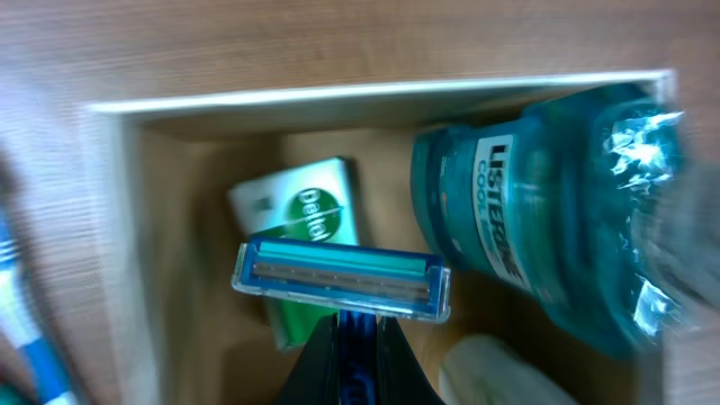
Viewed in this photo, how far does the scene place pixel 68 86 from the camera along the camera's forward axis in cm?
18.1

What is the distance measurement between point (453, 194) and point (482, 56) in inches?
4.49

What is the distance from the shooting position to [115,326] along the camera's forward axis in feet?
0.638

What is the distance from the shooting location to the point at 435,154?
0.601ft

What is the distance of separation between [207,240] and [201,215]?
14 millimetres

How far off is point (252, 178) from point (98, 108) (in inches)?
3.28

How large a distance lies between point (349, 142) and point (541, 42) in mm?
144

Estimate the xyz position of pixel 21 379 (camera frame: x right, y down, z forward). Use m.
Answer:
(-0.174, 0.091, 0.186)

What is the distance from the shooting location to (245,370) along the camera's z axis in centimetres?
20.9

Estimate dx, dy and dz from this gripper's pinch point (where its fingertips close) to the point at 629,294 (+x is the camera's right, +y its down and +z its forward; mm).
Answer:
(75, -9, 5)

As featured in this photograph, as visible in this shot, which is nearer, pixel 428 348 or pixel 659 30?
pixel 428 348

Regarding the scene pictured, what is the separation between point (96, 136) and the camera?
7.29 inches

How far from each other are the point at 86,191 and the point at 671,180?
0.796ft

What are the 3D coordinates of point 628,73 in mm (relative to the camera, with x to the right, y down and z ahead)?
(185, -90, 250)

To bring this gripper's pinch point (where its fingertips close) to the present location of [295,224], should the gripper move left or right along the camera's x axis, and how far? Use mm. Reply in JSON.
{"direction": "left", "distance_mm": 33}

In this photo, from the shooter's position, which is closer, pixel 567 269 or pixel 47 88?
pixel 567 269

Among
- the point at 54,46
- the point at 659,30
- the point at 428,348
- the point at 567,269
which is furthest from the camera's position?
the point at 659,30

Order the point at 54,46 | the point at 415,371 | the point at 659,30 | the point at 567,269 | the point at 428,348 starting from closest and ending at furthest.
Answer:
the point at 415,371 → the point at 567,269 → the point at 54,46 → the point at 428,348 → the point at 659,30

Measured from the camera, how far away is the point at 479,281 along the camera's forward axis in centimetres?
23.4

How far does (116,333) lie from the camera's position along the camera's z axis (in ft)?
0.639

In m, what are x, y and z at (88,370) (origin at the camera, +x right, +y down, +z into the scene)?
(-0.146, 0.090, 0.194)

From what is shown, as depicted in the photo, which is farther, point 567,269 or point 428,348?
point 428,348

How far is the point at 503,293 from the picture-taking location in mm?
237

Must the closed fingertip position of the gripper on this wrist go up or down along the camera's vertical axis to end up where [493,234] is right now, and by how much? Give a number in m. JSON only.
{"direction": "up", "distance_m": 0.022}

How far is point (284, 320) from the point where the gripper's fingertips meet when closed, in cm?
10.2

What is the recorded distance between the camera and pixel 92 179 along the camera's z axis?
18.6cm

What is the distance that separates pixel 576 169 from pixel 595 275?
0.031 metres
